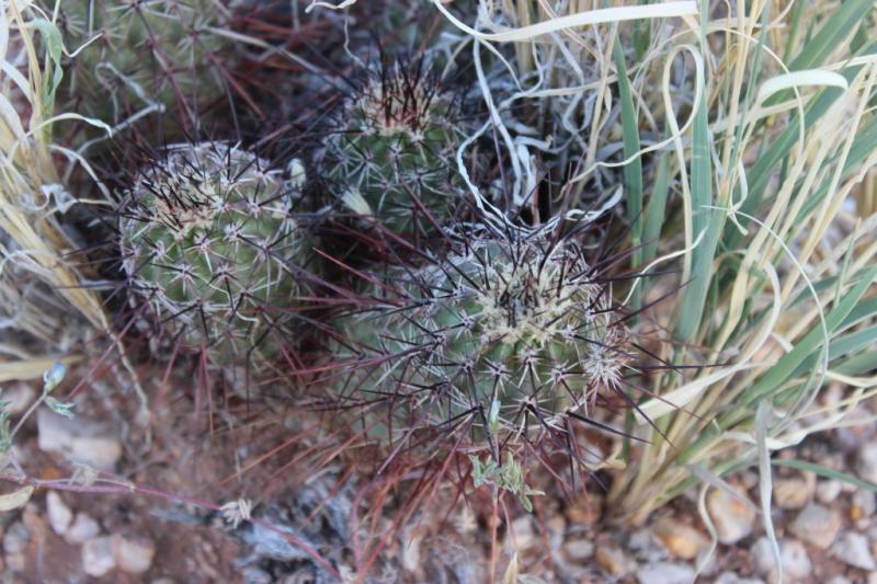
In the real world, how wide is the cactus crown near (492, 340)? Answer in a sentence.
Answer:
The real-world width of the cactus crown near (492, 340) is close to 6.1 cm.
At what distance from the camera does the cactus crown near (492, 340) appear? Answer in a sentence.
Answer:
The estimated depth of the cactus crown near (492, 340) from the camera is 37.2 cm.
